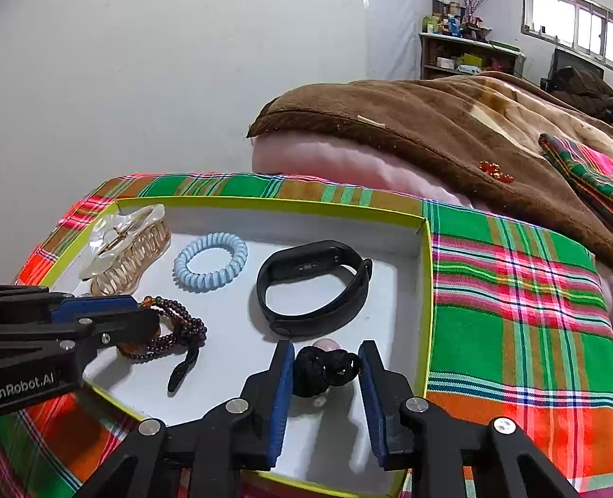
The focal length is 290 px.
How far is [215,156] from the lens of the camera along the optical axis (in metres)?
1.042

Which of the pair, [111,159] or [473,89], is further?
[111,159]

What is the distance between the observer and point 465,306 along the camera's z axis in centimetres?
15.2

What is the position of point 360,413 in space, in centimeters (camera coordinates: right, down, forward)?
(2.4, 7.4, 11.6)

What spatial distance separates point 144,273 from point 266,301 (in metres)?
0.109

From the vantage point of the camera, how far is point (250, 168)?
3.878ft

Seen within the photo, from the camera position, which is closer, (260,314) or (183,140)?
(260,314)

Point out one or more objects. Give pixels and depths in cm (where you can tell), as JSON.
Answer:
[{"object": "pink bead", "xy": [327, 344]}, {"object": "folded plaid cloth", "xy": [611, 186]}, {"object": "dark red bead bracelet", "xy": [169, 329]}, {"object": "brown blanket", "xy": [445, 119], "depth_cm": 38.6}, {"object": "blue coil hair tie", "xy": [211, 262]}, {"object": "black wristband", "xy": [314, 286], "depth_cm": 17.5}]

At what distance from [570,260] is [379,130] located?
262 millimetres

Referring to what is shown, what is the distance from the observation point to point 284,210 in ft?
0.644

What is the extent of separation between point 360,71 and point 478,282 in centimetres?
159.1

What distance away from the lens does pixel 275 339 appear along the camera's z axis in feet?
0.494

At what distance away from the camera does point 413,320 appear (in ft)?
0.469

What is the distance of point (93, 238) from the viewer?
0.597 feet

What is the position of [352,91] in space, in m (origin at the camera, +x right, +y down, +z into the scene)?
(0.070, -0.256, 0.421)

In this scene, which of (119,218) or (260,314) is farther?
(119,218)

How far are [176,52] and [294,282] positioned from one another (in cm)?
96.2

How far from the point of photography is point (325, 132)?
0.372m
